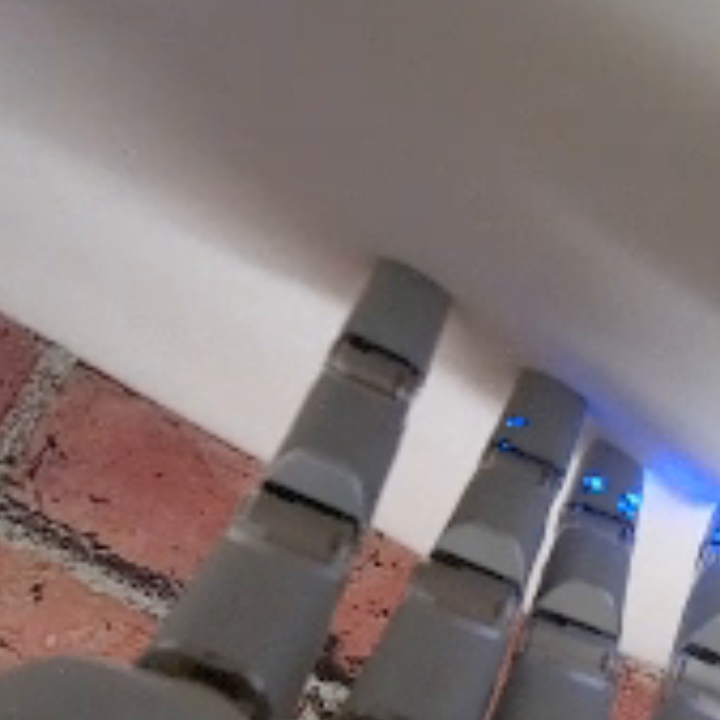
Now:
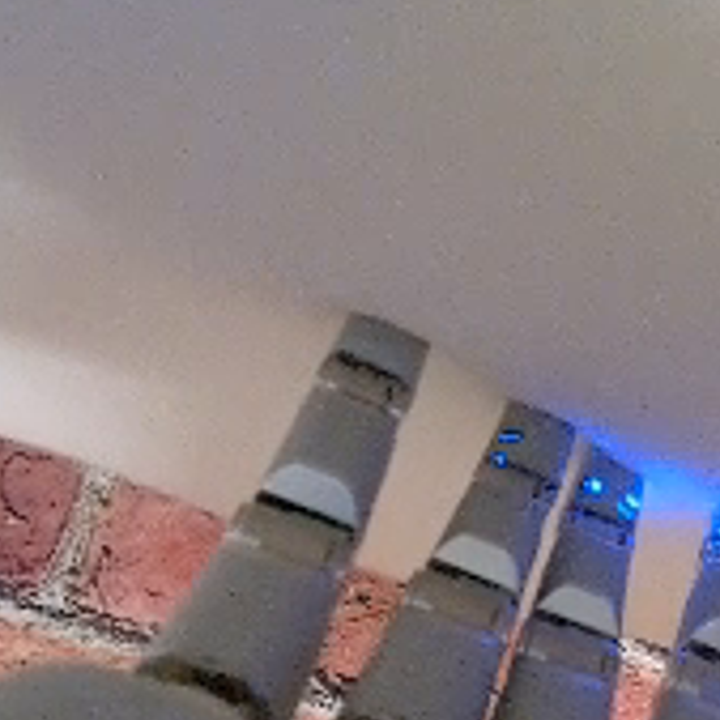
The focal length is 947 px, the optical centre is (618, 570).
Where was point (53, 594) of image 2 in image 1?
out of view
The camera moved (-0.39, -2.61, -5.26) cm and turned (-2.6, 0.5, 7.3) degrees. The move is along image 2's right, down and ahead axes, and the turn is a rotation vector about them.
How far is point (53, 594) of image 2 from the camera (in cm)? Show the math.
Match in image 1: out of view, so can't triangulate
Depth by eye ~ 42.2 cm
